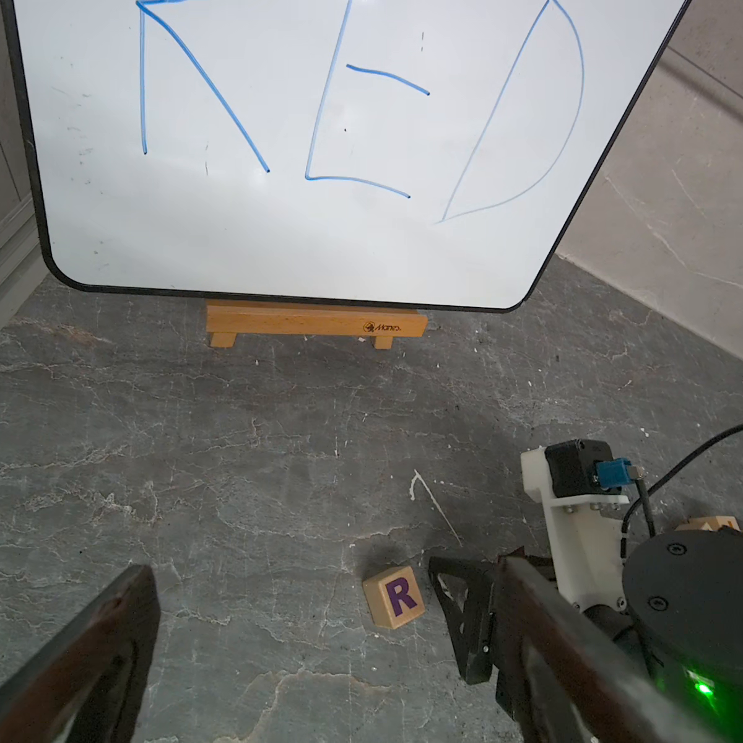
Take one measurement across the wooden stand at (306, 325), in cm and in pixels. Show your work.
True size ≈ 18.7 cm
Endpoints: (207, 323), (424, 329)
Size in pixels = √((424 - 207)² + (329 - 323)²) = 217 px
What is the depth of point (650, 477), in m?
0.468
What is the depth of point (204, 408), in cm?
33.2
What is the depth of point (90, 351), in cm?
32.1
